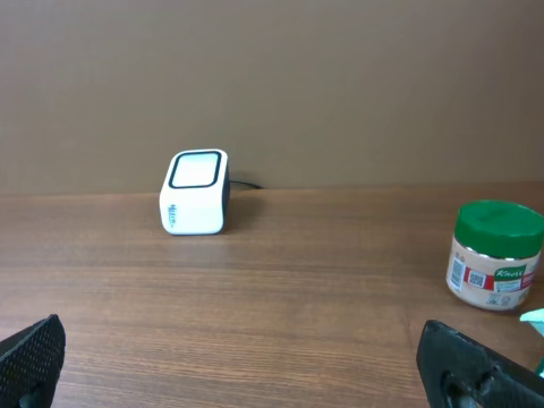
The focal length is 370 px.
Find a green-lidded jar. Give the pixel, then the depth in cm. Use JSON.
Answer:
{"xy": [495, 255], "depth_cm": 32.5}

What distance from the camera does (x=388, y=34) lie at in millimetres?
523

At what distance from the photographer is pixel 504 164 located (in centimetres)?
59.2

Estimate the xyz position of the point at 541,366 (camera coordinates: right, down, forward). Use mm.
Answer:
(200, 122, 291)

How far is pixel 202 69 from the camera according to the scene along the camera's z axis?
1.856ft

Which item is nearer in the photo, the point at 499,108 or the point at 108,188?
the point at 499,108

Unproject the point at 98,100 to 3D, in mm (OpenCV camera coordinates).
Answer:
(-297, -177, 602)

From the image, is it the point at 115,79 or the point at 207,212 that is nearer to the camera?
the point at 207,212

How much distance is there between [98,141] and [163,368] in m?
0.47

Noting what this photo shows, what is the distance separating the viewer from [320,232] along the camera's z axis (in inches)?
19.70

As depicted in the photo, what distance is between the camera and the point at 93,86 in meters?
0.59

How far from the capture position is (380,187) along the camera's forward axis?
2.007 feet

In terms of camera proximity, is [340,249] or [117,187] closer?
[340,249]

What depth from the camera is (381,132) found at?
586 mm

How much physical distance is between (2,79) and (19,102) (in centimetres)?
4.5

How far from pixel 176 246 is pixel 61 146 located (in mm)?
340

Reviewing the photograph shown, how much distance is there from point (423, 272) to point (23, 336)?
402 mm

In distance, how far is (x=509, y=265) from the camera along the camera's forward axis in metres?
0.33
